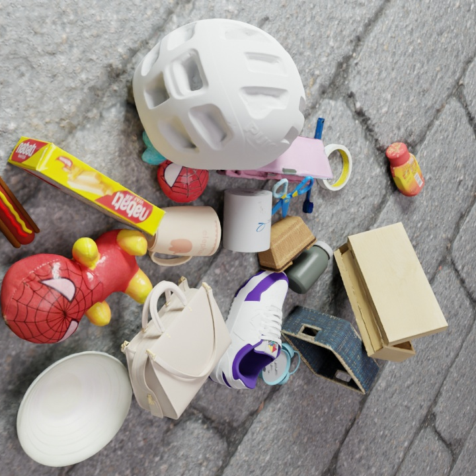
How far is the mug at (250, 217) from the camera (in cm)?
107.4
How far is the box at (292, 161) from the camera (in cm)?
108.6
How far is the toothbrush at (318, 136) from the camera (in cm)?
119.9
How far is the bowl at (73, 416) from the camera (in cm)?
90.3
